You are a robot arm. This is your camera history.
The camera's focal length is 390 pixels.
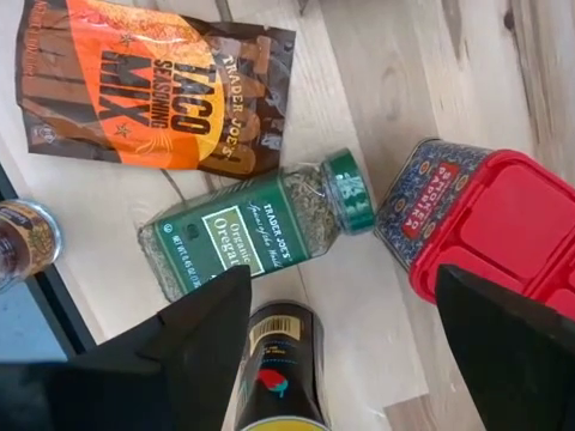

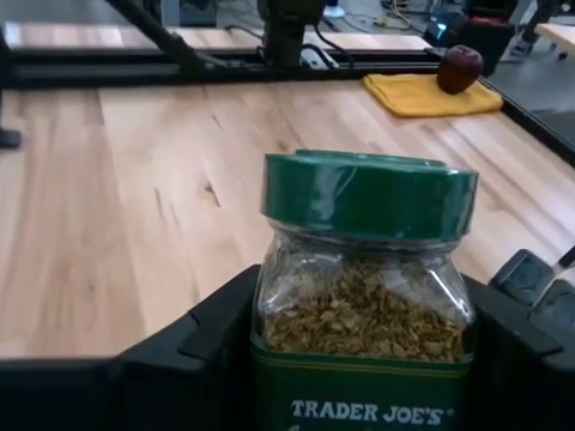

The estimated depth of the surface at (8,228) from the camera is 337 mm.
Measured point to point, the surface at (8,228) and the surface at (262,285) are 343 mm apart.
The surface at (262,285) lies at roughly 79 mm from the camera.
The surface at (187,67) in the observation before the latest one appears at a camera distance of 192 mm.
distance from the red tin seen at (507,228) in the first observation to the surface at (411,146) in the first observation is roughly 85 mm
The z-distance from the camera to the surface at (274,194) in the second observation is 75 mm.
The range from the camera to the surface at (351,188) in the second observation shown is 66 mm.
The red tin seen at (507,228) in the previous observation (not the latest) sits 140 mm from the camera.
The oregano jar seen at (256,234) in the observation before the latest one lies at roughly 180 mm from the camera.
